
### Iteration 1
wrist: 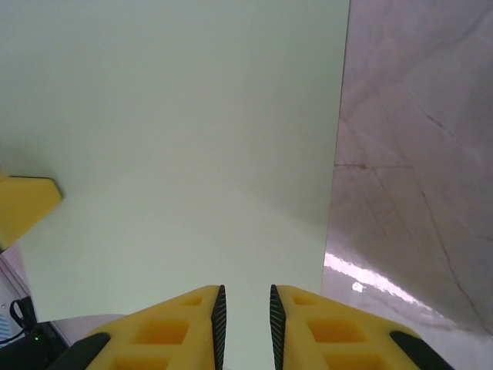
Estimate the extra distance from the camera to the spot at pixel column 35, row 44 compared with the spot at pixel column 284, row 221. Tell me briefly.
Roughly 0.043 metres farther from the camera.
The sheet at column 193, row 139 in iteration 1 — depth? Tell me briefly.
Depth: 0.137 metres.
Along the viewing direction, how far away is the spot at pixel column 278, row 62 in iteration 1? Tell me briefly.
Maybe 0.106 metres.

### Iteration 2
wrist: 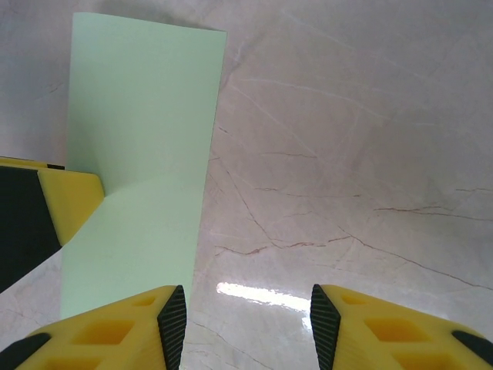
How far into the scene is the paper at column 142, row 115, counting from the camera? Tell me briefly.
Close to 0.170 metres.
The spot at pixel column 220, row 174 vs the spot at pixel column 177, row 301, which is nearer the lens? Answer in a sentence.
The spot at pixel column 177, row 301 is nearer.
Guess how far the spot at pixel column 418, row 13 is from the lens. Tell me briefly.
Roughly 0.106 metres.

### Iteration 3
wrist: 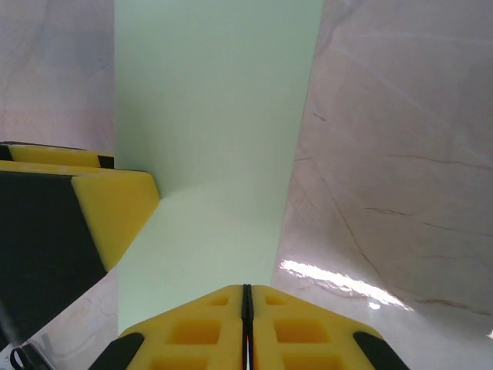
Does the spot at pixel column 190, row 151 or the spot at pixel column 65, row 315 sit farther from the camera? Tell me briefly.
the spot at pixel column 65, row 315
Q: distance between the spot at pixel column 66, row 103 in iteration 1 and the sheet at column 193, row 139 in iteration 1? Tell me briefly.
Around 0.081 metres.
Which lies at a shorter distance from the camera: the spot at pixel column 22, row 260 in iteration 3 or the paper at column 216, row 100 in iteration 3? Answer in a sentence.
That's the spot at pixel column 22, row 260 in iteration 3.
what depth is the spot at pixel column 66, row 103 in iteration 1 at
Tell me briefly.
0.163 metres, roughly.
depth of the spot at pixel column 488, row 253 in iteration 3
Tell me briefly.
Close to 0.076 metres.
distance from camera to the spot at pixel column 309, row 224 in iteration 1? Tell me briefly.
About 0.112 metres.
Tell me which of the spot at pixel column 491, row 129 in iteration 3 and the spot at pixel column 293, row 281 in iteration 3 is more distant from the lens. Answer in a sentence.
The farther one is the spot at pixel column 293, row 281 in iteration 3.
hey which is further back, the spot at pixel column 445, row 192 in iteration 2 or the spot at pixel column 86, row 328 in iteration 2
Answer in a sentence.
It would be the spot at pixel column 445, row 192 in iteration 2.
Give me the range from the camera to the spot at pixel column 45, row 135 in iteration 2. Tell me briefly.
Depth: 0.215 metres.
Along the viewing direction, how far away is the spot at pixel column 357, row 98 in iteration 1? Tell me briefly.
0.093 metres or so.
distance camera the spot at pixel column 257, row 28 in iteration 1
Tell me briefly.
0.107 metres or so.
